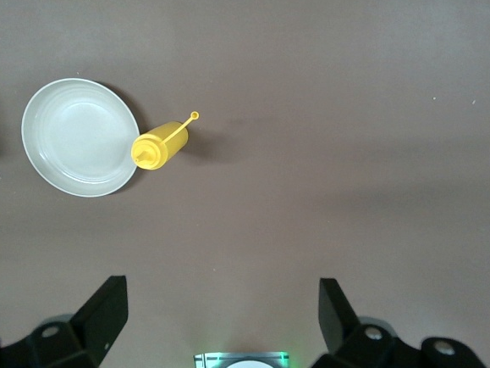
- Specify the displacement of the fingertips to the yellow bottle, resolved along the gripper's left-right, up-down and forward-back axes. I need it in cm.
- Left 10.3 cm, up 5.3 cm, forward 25.4 cm
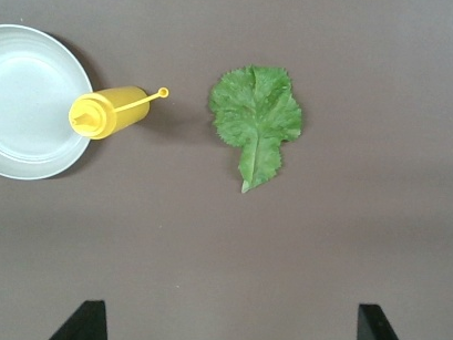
- Specify the displacement of the fingertips to the leaf, resolved along the gripper's left-right, up-down and forward-back axes. I need it in cm.
- Right 0.3 cm, up 7.7 cm, forward 40.3 cm
